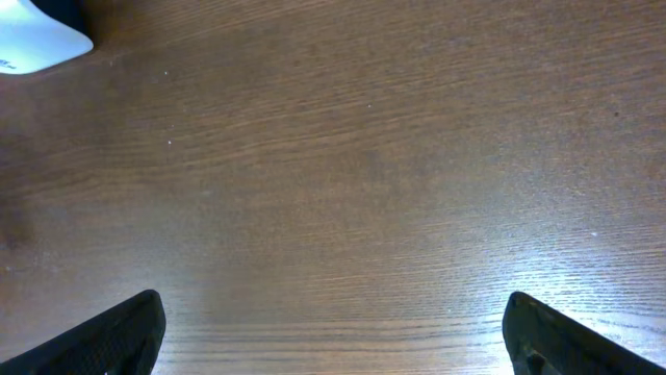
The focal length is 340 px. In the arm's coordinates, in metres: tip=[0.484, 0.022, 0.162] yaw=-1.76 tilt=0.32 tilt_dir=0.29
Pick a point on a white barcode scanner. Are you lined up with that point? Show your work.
White barcode scanner: at (45, 40)
Spot straight below the gripper: (363, 200)
Gap right in the picture ≈ -0.228 m
Gap up in the picture ≈ 0.116 m
Picture right, in the arm's axes = (cos(yaw), sin(yaw)) = (cos(-1.76), sin(-1.76)) = (-0.188, -0.982)
Picture up, in the arm's axes = (-sin(yaw), cos(yaw)) = (0.982, -0.188)
Move = gap right · picture right + gap up · picture up = -0.228 · (-0.188, -0.982) + 0.116 · (0.982, -0.188) = (0.157, 0.202) m
Target = tip + move = (0.484, 0.022) + (0.157, 0.202) = (0.641, 0.224) m
Distance to move = √(0.157² + 0.202²) = 0.256 m
Lined up (within 0.02 m)? 0.256 ≥ 0.02, so no
